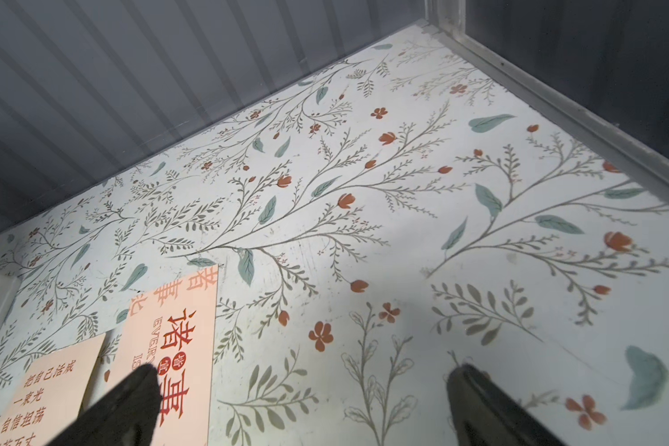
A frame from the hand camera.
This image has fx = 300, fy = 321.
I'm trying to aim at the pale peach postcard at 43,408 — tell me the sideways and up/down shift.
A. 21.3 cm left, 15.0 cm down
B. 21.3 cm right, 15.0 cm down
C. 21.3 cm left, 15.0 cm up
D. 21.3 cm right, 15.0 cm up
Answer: A.
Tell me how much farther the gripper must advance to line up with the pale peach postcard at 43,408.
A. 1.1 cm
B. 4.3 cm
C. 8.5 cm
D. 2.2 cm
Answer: C.
